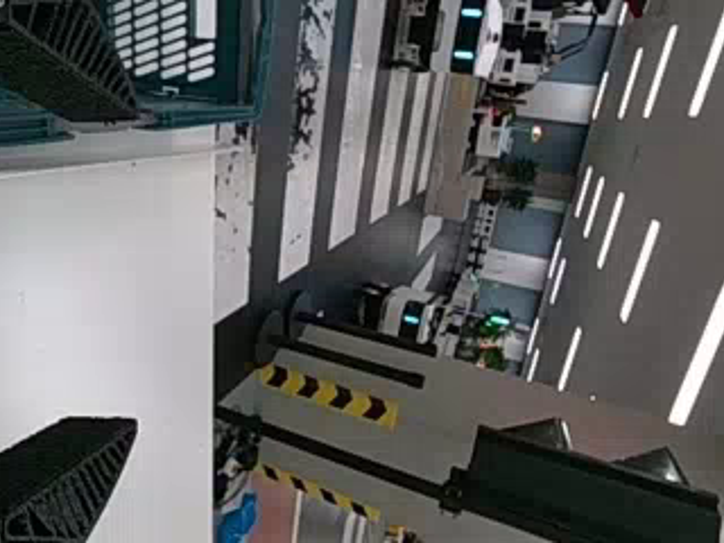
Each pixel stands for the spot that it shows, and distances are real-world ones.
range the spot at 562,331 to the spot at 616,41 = 25 feet
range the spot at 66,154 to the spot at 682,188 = 20 feet
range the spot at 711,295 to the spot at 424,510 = 10 feet
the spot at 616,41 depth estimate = 41 feet
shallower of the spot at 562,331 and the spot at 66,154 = the spot at 66,154
